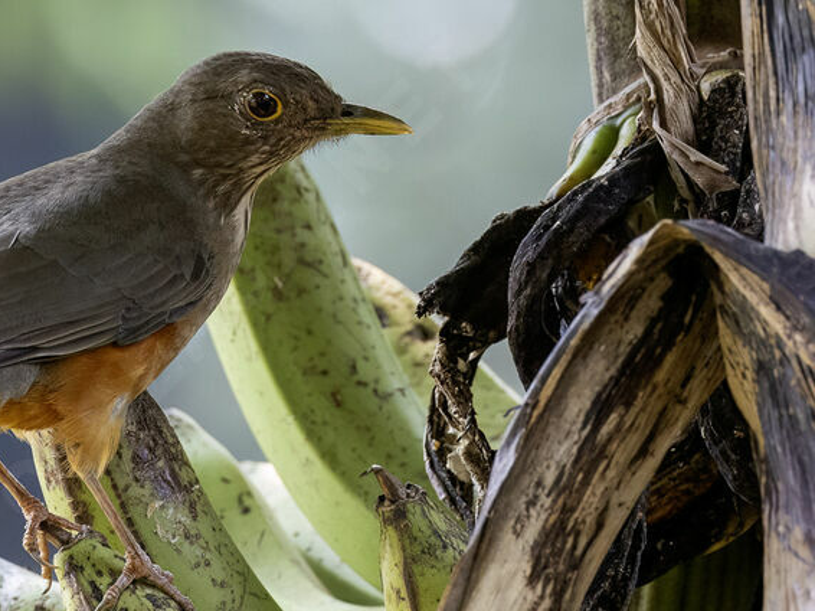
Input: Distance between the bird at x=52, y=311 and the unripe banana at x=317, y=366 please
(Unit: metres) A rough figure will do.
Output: It comes to 0.11 m.
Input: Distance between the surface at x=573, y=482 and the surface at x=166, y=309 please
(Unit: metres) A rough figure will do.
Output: It comes to 0.18 m.
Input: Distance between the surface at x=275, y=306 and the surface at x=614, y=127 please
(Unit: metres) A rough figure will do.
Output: It comes to 0.15 m.
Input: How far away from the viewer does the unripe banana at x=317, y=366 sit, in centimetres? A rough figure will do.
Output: I'd say 55 cm.
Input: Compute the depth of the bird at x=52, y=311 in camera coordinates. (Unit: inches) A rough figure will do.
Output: Maybe 18 in.
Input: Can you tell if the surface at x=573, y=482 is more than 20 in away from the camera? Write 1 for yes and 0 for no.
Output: 0
